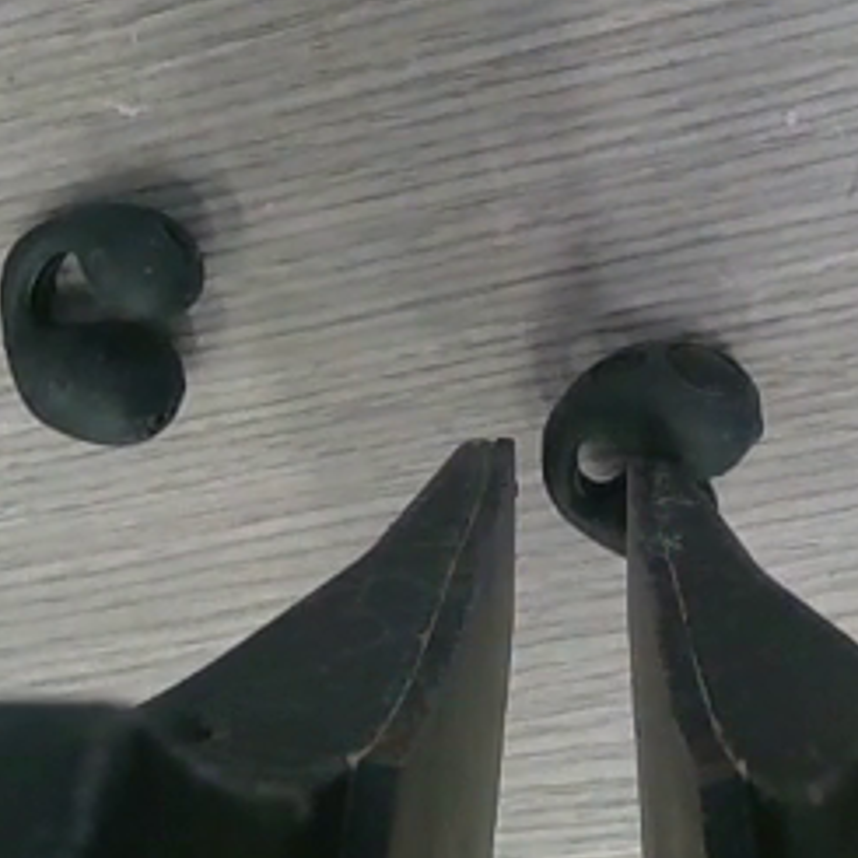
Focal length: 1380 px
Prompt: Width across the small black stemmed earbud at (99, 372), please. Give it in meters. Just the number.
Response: 0.017

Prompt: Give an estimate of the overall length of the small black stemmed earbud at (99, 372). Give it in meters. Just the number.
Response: 0.026

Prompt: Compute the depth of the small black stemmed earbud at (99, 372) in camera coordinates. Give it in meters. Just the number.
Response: 0.146

